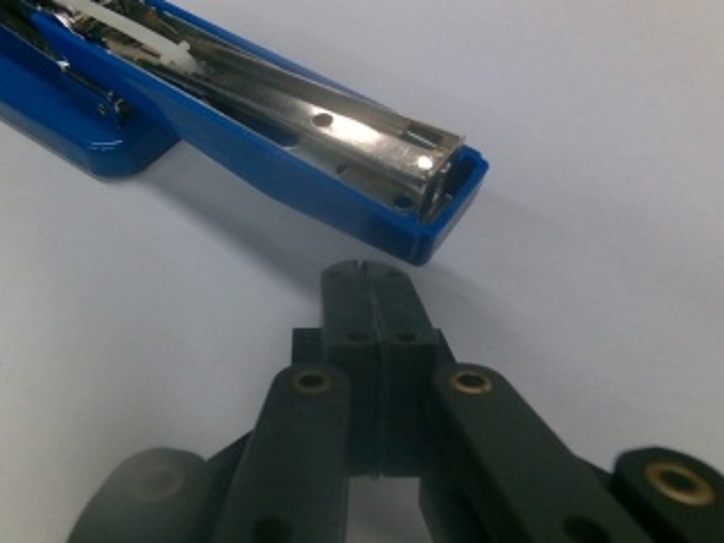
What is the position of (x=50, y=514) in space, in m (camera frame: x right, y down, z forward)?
(-0.060, 0.047, 0.089)

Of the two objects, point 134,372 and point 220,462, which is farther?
point 134,372

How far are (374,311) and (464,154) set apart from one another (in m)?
0.035

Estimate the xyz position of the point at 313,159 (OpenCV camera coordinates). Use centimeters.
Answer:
(-1.0, -2.3, 9.8)

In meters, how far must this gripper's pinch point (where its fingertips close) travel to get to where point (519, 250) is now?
0.048

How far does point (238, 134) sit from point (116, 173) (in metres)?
0.049

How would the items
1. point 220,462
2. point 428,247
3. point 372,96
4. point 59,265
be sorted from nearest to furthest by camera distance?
point 220,462 → point 428,247 → point 59,265 → point 372,96

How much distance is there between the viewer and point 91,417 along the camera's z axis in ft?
0.323

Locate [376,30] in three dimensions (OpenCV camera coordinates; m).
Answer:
(0.005, -0.085, 0.174)

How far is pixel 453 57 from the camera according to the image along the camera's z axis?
170 mm

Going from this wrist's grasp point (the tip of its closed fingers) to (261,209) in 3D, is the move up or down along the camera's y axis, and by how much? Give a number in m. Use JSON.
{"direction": "up", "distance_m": 0.023}

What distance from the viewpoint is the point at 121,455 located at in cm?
9.5

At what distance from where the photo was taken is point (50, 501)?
0.090 meters

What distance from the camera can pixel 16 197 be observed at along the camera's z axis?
0.124 m

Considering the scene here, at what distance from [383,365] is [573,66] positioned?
0.479ft

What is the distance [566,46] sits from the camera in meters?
0.178

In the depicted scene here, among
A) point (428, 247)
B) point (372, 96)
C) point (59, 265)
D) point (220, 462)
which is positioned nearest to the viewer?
point (220, 462)

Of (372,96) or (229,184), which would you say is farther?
(372,96)

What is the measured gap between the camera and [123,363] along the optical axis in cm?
10.5

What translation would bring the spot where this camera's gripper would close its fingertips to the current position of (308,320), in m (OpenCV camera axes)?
(-0.011, 0.005, 0.002)

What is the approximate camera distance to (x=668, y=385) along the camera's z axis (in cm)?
11.6

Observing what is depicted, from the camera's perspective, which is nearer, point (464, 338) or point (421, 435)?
point (421, 435)

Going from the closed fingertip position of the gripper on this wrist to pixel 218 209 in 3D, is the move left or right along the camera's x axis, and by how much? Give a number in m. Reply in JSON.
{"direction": "left", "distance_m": 0.036}

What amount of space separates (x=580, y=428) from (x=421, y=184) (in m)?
0.064

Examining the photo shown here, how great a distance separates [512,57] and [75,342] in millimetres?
161

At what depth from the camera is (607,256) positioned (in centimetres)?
13.3

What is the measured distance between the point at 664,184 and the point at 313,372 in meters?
0.128
